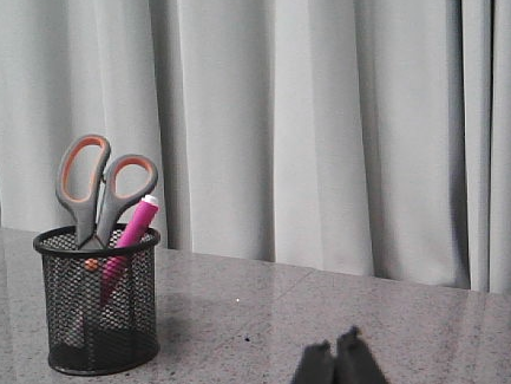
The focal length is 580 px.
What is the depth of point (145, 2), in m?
0.728
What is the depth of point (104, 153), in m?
0.497
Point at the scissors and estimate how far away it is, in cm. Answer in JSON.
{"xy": [93, 236], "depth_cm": 47.1}
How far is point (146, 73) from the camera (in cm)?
74.1
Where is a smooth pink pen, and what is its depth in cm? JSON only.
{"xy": [146, 209], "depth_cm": 46.5}
